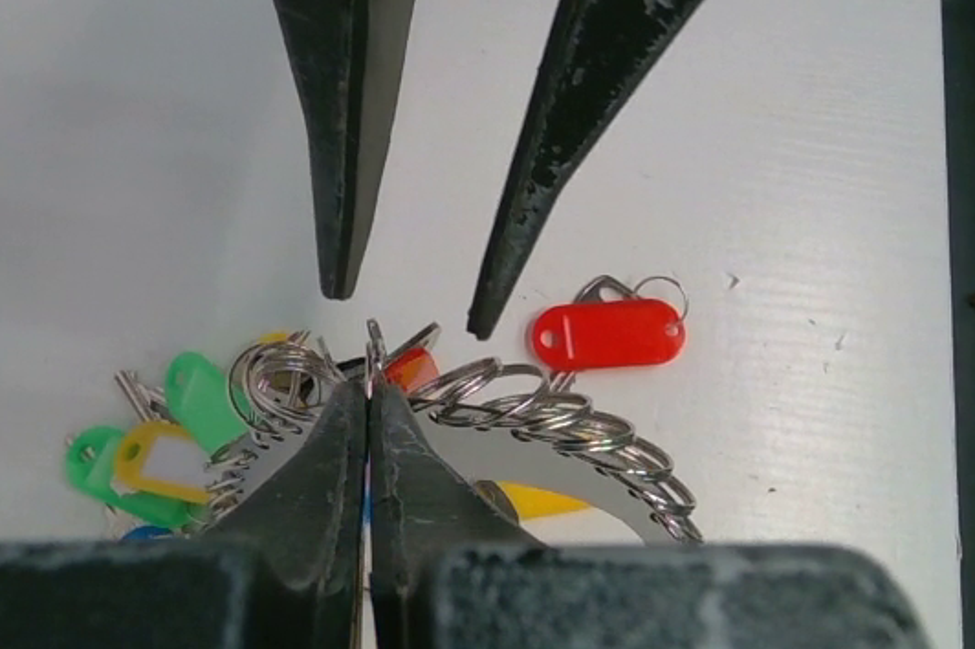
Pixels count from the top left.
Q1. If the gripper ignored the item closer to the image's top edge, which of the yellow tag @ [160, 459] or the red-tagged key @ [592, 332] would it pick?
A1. the yellow tag

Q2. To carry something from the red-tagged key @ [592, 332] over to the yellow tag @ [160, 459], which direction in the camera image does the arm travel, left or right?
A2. left

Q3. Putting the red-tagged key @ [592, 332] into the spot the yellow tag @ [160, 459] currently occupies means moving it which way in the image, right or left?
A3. left

